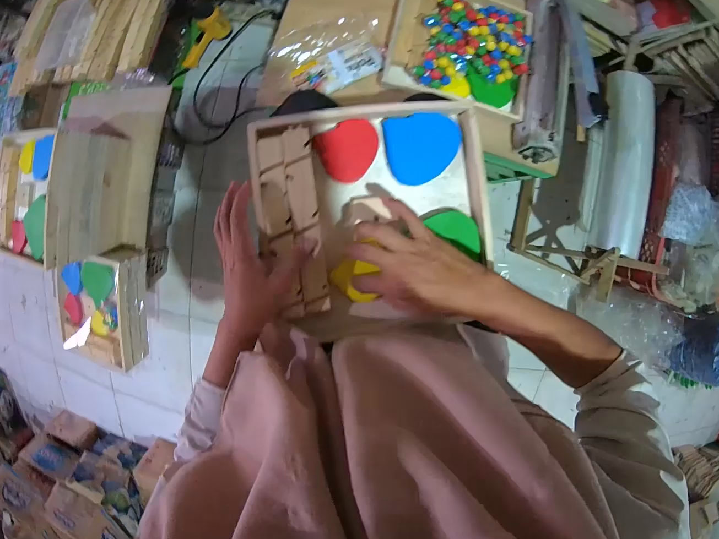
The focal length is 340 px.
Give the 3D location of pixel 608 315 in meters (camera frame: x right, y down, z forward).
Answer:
(0.779, 0.138, 0.849)

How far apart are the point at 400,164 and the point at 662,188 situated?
810 millimetres

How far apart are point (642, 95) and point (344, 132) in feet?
2.508

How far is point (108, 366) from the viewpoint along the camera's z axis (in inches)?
25.13

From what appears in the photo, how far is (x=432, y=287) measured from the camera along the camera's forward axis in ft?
1.046

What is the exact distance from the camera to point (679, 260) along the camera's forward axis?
2.000 ft

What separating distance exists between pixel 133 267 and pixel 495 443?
30.55 inches

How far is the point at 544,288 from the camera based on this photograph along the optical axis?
3.185 ft

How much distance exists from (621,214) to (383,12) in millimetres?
678

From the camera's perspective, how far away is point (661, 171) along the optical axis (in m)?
0.634

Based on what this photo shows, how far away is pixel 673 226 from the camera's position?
1.869ft

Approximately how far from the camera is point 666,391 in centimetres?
104.8

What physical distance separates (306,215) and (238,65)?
0.774m

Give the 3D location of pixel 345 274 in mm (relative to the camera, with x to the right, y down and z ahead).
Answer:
(-16, 6, 394)

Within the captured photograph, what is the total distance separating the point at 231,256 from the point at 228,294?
4.0cm

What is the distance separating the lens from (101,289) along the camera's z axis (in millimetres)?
615

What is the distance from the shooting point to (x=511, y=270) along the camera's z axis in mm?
980

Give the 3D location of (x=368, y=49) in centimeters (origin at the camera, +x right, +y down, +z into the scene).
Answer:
(1.0, -40.6, 53.1)
